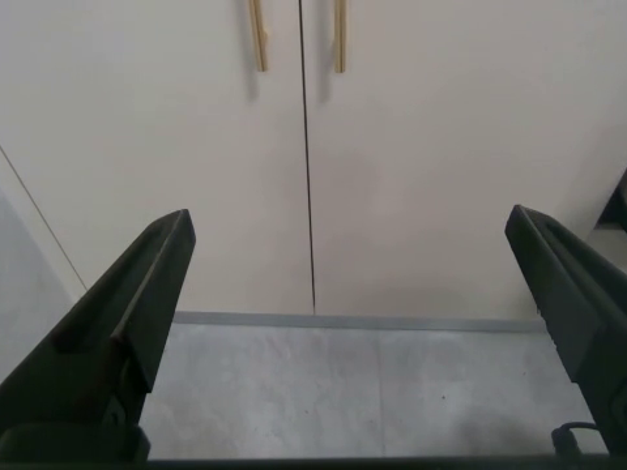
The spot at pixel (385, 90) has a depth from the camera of 479 mm.
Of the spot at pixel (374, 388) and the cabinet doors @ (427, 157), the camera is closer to the cabinet doors @ (427, 157).
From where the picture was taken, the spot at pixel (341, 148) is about 531 mm away.
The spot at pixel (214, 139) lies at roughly 530 mm from the camera.
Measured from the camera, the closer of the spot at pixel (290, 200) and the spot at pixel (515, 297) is the spot at pixel (290, 200).
